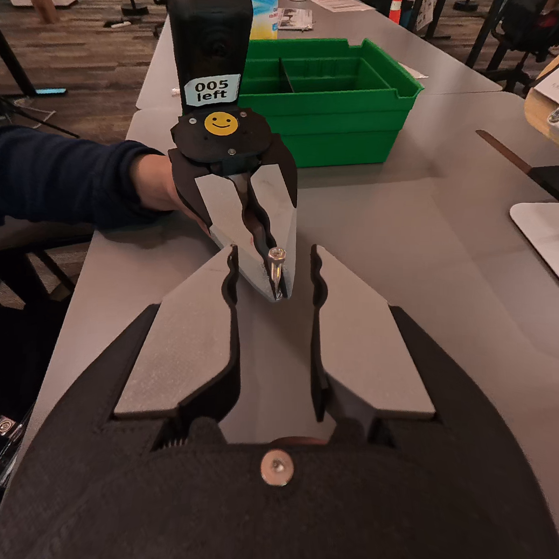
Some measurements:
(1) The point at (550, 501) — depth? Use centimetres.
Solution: ~18.5 cm
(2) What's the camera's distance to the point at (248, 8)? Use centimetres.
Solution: ~15.0 cm
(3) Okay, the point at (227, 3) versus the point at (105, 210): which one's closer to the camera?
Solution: the point at (227, 3)
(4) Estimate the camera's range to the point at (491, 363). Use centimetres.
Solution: ~23.8 cm
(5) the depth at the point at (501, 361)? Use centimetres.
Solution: ~24.0 cm
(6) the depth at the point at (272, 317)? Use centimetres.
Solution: ~25.9 cm
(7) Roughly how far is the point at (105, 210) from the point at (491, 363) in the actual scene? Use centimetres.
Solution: ~38.8 cm
